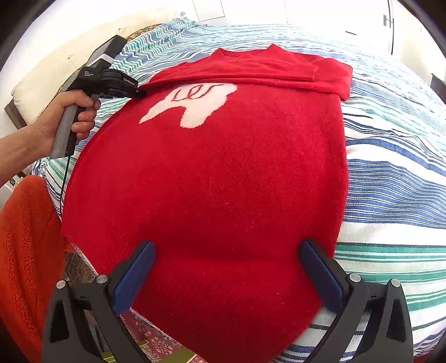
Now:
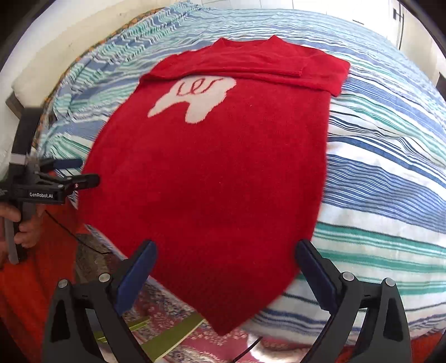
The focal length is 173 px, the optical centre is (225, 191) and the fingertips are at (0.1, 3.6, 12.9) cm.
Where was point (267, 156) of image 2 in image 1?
[278, 162]
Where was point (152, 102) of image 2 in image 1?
[144, 110]
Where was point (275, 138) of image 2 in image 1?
[285, 142]
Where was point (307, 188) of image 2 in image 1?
[327, 198]
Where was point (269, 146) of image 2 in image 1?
[279, 151]
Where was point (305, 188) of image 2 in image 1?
[325, 198]
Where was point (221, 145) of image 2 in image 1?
[223, 151]
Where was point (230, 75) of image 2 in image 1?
[230, 81]
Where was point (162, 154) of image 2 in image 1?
[153, 163]
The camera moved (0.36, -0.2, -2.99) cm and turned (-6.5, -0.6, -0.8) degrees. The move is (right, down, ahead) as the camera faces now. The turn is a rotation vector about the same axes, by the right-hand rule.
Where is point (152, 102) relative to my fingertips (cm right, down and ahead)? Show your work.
In image 1: (144, 110)
Lens distortion: too large to triangulate
Depth ~ 22.7 cm
Right of the camera ~ -11.5 cm
Down from the camera ~ -13.9 cm
Offset = (right, down, depth) - fingertips = (-11.5, -13.9, 22.7) - (0.1, 3.6, 12.9) = (-11.6, -17.5, 9.8) cm
Between the fingers? no
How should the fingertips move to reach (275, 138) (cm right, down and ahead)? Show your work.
In image 1: (285, 142)
Lens distortion: small
Corrected for the turn = (285, 142) rotated by (6.5, 0.6, 0.8) degrees = (290, 121)
Parallax in y = 121 - 138 = -17 px
Pixels from centre = 121 - 191 = -70 px
Depth = (focal length * move down - pixels from centre * move ahead) / parallax = (173 * (-0.2) - (-70) * (-2.99)) / (-17) = (-34.6 - 209.3) / (-17) = -243.9 / (-17) = 14.3 cm
Right of the camera ~ 4.5 cm
Down from the camera ~ -4.8 cm
Offset = (right, down, depth) - fingertips = (4.5, -4.8, 14.3) - (0.1, 3.6, 12.9) = (4.4, -8.4, 1.4) cm
Between the fingers? no
